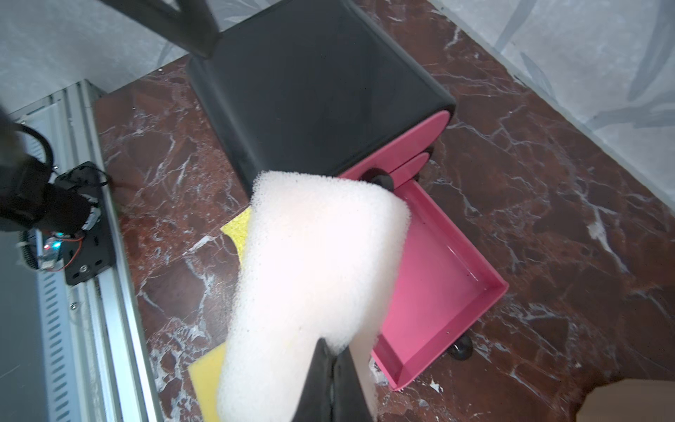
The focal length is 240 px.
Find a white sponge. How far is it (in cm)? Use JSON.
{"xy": [327, 226], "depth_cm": 9.4}
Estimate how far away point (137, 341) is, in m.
0.33
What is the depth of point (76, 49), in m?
0.47
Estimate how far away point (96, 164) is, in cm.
43.1
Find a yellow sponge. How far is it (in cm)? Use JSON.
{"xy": [205, 368], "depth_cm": 29.0}
